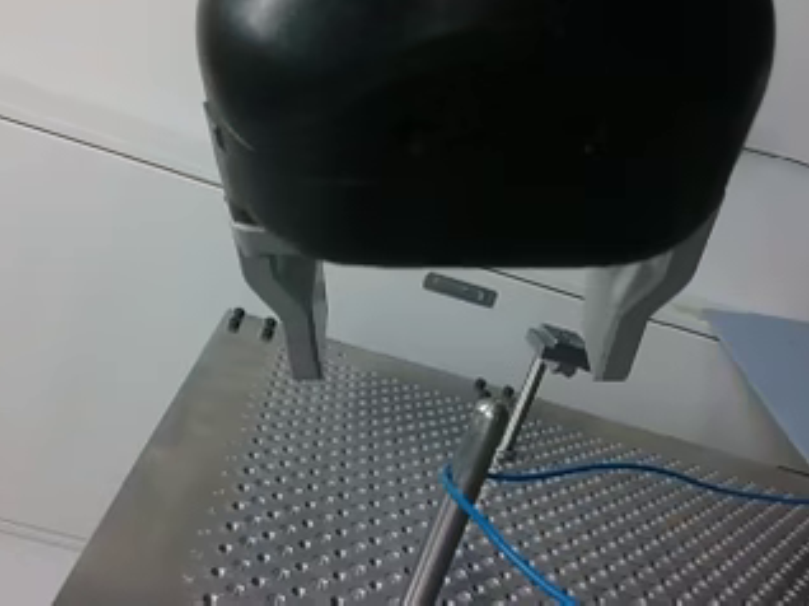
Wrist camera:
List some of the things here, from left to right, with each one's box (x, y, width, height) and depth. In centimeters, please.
- metal rod: [402, 400, 107, 206], 25.6 cm
- metal rod: [496, 356, 51, 102], 60.0 cm
- metal clamp: [496, 323, 94, 138], 54.5 cm

